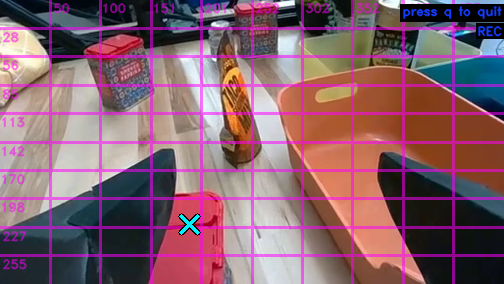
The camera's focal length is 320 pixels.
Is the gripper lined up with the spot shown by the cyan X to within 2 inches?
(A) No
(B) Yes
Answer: A
